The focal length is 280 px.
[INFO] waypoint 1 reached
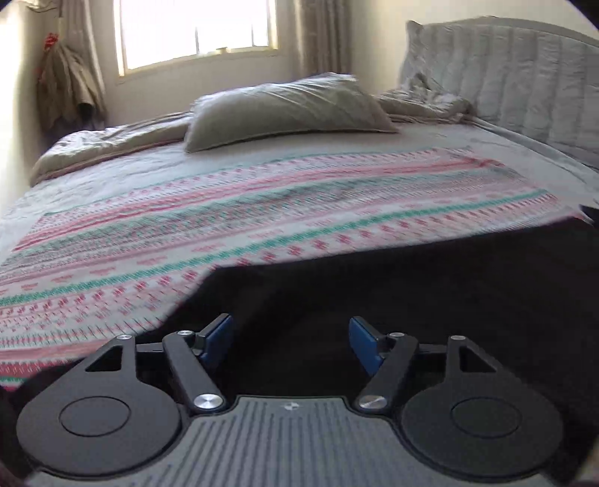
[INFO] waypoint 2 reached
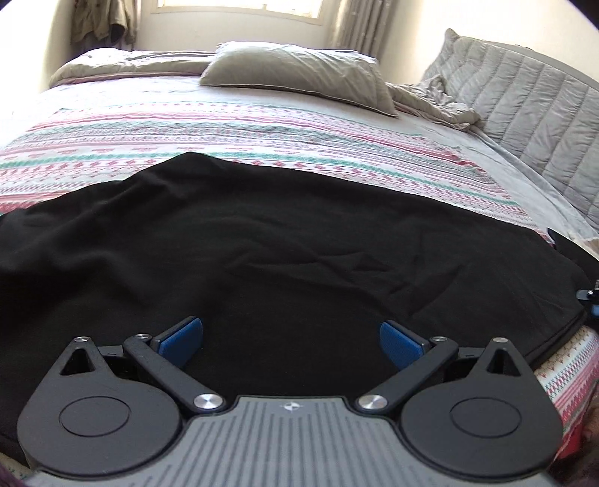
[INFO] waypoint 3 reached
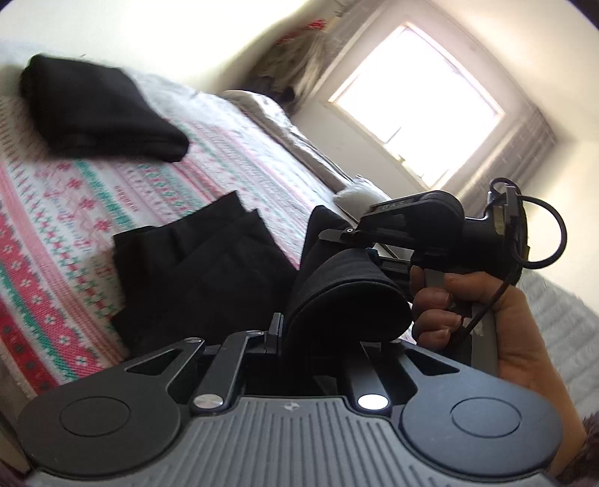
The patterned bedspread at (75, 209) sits 18 cm from the camera.
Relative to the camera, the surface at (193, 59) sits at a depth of 137 cm.
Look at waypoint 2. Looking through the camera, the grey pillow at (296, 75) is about 72 cm away.
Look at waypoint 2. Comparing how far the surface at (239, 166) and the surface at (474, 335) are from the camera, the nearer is the surface at (474, 335).
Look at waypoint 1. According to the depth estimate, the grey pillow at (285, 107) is 72 cm from the camera.
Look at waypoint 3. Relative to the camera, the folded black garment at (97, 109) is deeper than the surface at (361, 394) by 15 cm.
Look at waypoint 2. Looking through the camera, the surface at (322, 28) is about 176 cm away.
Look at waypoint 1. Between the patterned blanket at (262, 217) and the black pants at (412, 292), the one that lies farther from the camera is the patterned blanket.
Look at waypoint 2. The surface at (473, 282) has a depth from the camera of 25 cm.
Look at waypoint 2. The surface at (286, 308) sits 18 cm from the camera.
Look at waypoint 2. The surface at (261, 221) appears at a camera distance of 24 cm.
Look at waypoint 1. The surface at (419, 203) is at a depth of 38 cm.
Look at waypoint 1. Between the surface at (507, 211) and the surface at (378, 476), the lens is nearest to the surface at (378, 476).
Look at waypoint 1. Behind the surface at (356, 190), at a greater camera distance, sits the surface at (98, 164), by 33 cm.
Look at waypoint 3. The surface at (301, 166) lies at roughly 106 cm from the camera.
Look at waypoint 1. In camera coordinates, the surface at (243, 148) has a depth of 66 cm.
